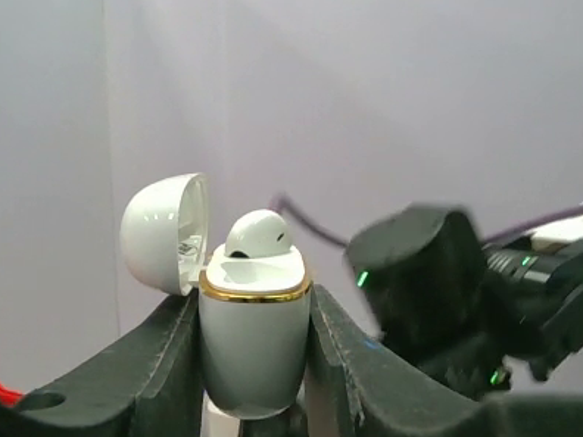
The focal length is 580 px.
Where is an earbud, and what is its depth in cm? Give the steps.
Location: (261, 233)
Opposite edges: (226, 238), (288, 230)
Span in the image = √((288 - 226)² + (238 - 230)²) = 63 px
Actual span ≈ 1.4 cm
Distance = focal length · actual span / span in the image = 580 · 1.4 / 63 = 12.9 cm
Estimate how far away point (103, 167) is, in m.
1.012
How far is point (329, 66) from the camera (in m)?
0.828
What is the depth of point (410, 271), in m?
0.292
